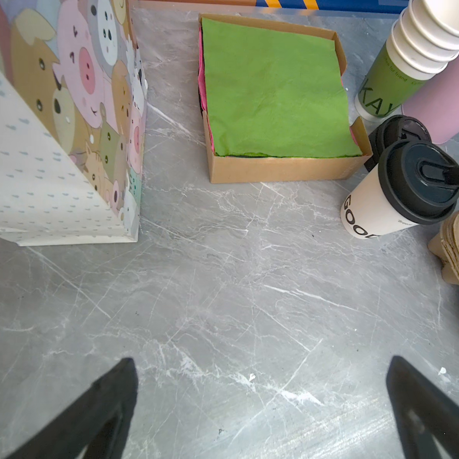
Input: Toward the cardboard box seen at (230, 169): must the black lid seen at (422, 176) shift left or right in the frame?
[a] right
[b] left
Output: b
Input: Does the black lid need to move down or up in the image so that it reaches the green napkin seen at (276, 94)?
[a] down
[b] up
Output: b
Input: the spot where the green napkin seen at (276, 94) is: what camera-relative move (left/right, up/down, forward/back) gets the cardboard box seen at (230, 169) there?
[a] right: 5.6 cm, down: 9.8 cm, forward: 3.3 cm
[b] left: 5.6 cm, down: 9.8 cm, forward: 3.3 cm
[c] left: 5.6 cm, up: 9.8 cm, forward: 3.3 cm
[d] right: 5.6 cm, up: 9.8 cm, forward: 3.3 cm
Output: d
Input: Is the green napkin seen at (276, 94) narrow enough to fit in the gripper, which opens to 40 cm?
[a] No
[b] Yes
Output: b
